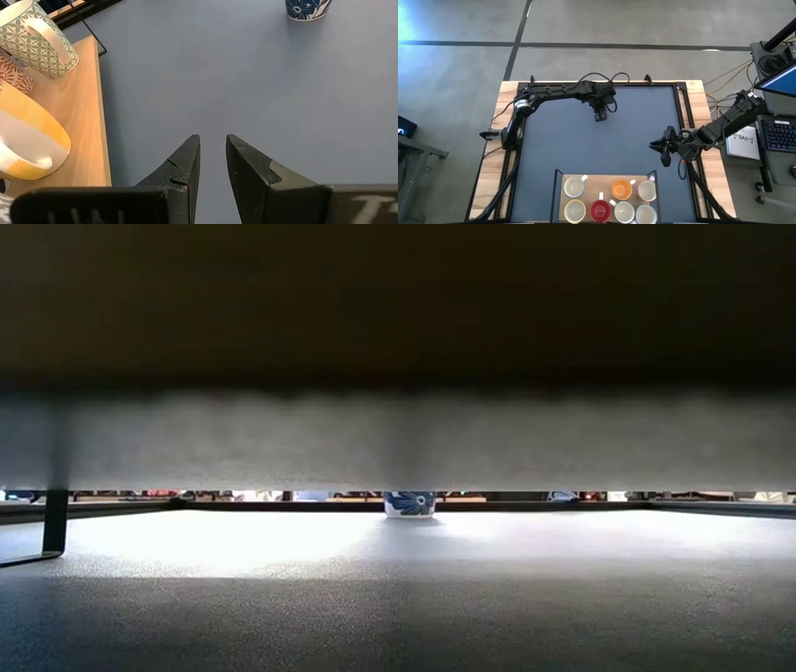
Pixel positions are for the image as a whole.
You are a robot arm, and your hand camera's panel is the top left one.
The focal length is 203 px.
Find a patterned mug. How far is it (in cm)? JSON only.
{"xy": [38, 38], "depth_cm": 31.1}
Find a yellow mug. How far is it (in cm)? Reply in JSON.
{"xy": [28, 143], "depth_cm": 20.2}
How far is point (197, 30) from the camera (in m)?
0.41
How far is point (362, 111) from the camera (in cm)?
22.8
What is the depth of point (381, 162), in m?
0.20
